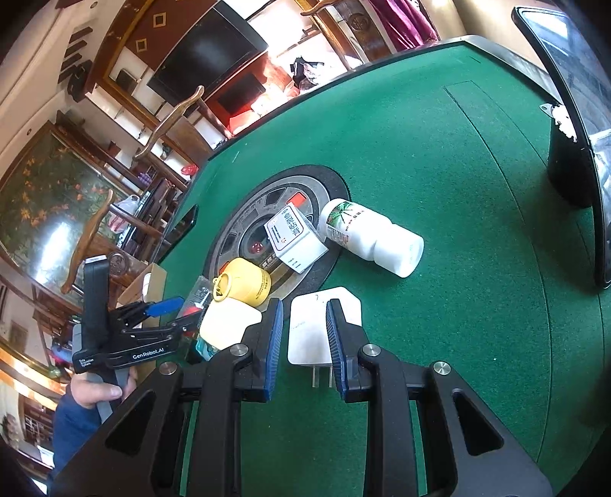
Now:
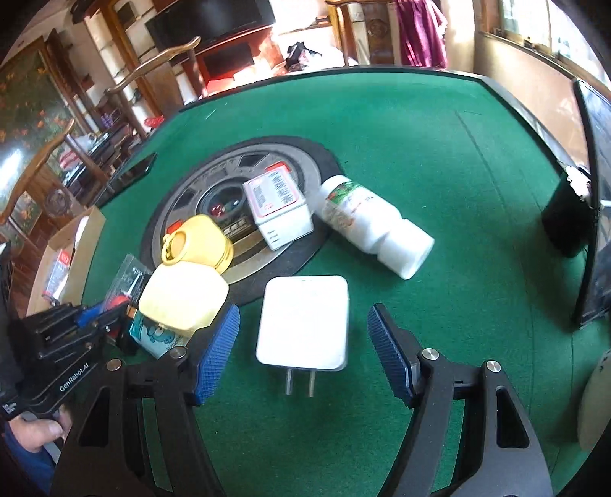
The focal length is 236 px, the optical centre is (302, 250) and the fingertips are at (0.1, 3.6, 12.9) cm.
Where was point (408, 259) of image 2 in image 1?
[397, 260]
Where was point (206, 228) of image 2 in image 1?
[242, 268]
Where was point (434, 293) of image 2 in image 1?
[436, 284]
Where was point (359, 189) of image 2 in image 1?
[350, 207]
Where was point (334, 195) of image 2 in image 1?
[330, 219]
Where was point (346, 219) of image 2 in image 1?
[343, 237]
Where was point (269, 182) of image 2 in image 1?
[282, 219]
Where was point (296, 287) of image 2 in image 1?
[312, 300]
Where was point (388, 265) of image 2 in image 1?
[386, 268]
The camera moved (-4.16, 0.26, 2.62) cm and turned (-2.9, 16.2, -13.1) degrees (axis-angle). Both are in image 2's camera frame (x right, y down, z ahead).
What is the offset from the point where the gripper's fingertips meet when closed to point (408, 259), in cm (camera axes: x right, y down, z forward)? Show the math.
Match in image 1: (397, 260)
Lens distortion: small
Corrected for the turn = (397, 260) rotated by (2.9, -16.2, 13.1) degrees = (323, 260)
Shift in x = 323 - 408 = -85 px
Pixels from centre = 323 - 302 = 21 px
Depth = (focal length * move right - pixels from centre * move ahead) / shift = (236 * (-4.16) - 21 * 2.62) / (-85) = (-981.76 - 55.02) / (-85) = -1036.78 / (-85) = 12.2 cm
Right of the camera: about 5.9 cm
Down from the camera: about 0.5 cm
From the fingertips = (right, down, depth) - fingertips = (5.9, 0.5, 12.2) - (0.1, 3.6, 12.9) = (5.8, -3.1, -0.7) cm
Is that point where the fingertips would close? no
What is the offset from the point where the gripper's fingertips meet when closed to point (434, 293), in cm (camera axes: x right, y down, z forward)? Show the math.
Match in image 1: (436, 284)
Lens distortion: noticeable, but triangulation still works here
Corrected for the turn = (436, 284) rotated by (2.9, -16.2, 13.1) degrees = (350, 288)
Shift in x = 350 - 434 = -84 px
Pixels from centre = 350 - 302 = 48 px
Depth = (focal length * move right - pixels from centre * move ahead) / shift = (236 * (-4.16) - 48 * 2.62) / (-84) = (-981.76 - 125.76) / (-84) = -1107.52 / (-84) = 13.2 cm
Right of the camera: about 8.4 cm
Down from the camera: about 2.8 cm
From the fingertips = (right, down, depth) - fingertips = (8.4, 2.8, 13.2) - (0.1, 3.6, 12.9) = (8.3, -0.8, 0.3) cm
Is that point where the fingertips would close? no
